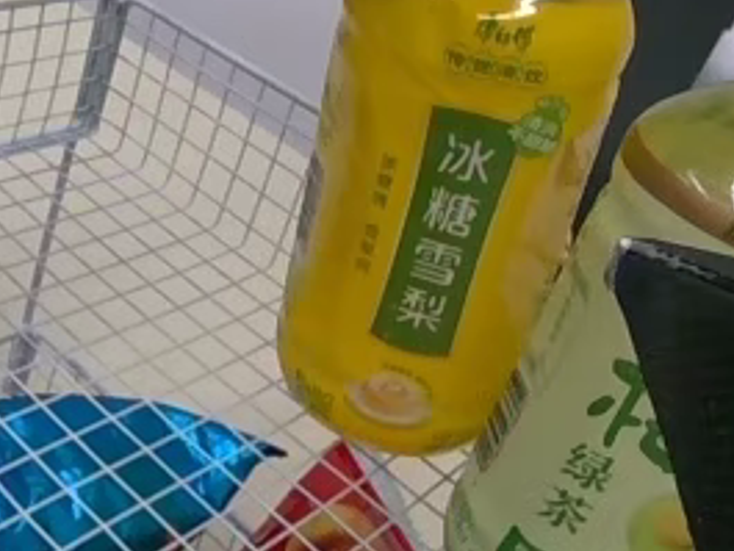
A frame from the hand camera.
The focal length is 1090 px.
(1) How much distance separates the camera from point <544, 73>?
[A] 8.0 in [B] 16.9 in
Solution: A
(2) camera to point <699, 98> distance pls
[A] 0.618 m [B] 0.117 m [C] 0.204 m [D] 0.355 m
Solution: C
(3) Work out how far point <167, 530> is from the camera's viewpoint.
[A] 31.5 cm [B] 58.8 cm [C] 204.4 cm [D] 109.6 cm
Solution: A
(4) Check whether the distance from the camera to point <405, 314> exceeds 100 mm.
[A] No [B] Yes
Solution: B
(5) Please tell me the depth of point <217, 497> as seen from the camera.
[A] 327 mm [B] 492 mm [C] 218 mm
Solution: A
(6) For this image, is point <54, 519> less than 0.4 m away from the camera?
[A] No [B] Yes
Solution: B
